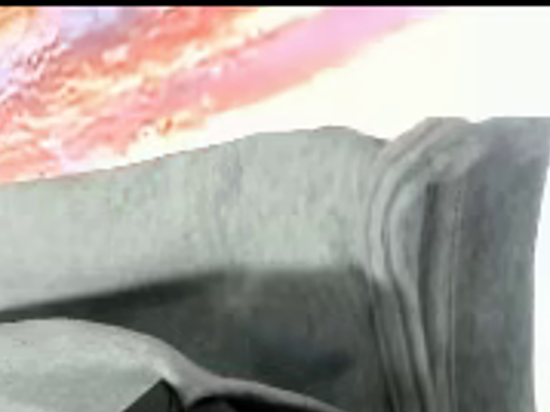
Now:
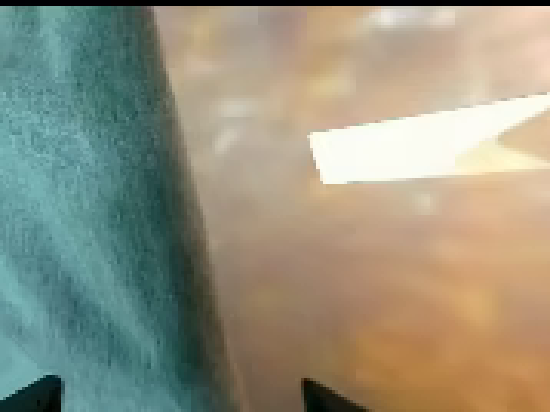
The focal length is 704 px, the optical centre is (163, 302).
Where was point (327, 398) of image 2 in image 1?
on the gripper
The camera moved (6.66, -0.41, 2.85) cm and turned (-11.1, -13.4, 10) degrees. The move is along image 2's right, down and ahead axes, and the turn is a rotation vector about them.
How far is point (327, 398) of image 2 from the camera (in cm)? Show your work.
Match in image 1: it moves with the camera, so can't triangulate
Depth by eye ≈ 15.2 cm
